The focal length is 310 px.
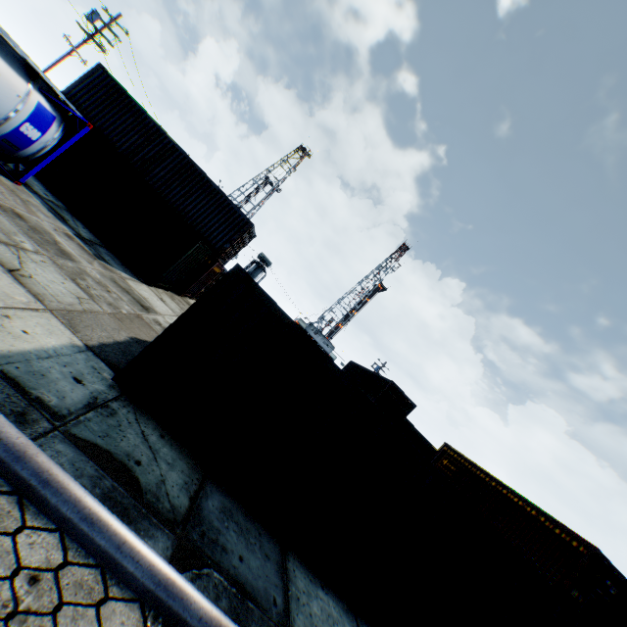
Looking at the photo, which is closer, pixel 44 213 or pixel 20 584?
pixel 20 584

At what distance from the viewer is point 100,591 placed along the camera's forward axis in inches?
108

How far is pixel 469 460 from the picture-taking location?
74.6 feet

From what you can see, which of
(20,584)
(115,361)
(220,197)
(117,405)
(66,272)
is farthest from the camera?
(220,197)

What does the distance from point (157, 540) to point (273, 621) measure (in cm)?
195

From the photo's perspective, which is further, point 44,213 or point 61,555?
point 44,213

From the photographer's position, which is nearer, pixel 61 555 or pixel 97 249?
pixel 61 555

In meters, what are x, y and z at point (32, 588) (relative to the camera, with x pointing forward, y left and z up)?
(2.38, 2.13, -2.09)

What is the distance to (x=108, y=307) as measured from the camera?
8.01 m

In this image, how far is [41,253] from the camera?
289 inches

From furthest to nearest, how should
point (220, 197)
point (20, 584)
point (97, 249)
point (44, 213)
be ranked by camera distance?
point (220, 197)
point (97, 249)
point (44, 213)
point (20, 584)

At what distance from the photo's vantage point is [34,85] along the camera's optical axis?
28.1 ft

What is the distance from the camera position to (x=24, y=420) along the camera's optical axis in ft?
11.4

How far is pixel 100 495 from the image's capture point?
137 inches

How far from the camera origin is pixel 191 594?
2.12ft

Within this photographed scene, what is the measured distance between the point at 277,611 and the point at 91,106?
23642 millimetres

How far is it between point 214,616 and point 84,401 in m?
4.97

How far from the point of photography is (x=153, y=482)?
170 inches

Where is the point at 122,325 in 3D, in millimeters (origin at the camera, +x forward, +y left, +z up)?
(7824, 4756, -306)

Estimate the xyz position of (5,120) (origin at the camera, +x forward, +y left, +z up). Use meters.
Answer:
(8.37, 8.22, 5.14)

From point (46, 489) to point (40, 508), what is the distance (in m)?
0.04

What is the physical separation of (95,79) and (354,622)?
25591mm

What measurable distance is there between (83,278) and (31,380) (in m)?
5.15
